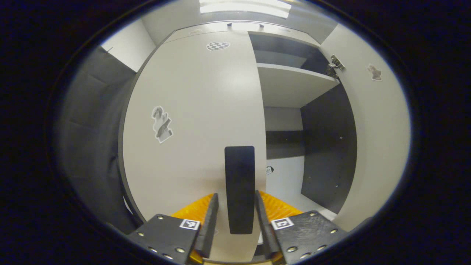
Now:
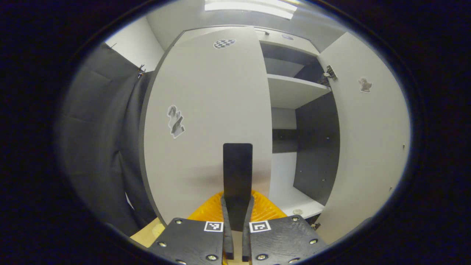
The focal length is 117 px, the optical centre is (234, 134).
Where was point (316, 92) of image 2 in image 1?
[323, 85]
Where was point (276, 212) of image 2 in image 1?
on the gripper
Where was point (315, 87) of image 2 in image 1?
[321, 78]
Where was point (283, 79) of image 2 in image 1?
[284, 69]
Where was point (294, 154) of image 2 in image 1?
[301, 158]
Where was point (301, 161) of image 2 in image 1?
[310, 165]
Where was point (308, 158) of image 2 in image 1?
[318, 162]
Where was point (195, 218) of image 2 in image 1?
on the gripper
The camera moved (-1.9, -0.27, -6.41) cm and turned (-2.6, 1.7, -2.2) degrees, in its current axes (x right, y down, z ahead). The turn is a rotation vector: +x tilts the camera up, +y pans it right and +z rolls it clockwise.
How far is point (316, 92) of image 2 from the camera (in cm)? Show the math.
In image 1: (323, 85)
Lens distortion: too large to triangulate
Estimated depth ≈ 31.8 cm
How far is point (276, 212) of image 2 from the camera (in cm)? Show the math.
In image 1: it moves with the camera, so can't triangulate
Estimated depth ≈ 8.0 cm
